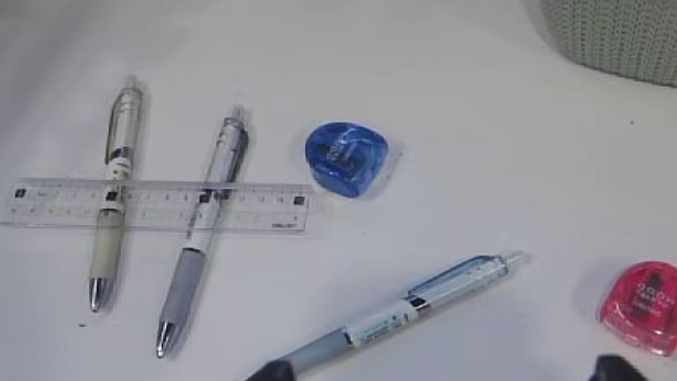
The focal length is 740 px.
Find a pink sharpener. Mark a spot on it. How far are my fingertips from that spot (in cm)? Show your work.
Where the fingertips would meet: pixel (436, 380), depth ≈ 12.1 cm
Pink sharpener: pixel (652, 306), depth ≈ 33.8 cm
Ahead = object depth − fingertip depth = 33.8 − 12.1 = 21.7 cm
Right of the fingertips ≈ 9.6 cm
Down from the fingertips ≈ 1.2 cm
Total distance = √(ahead² + right² + down²) = √(21.7² + 9.6² + 1.2²) = 23.8 cm
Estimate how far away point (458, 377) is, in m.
0.343
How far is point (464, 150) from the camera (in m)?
0.406
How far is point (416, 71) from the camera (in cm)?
43.6
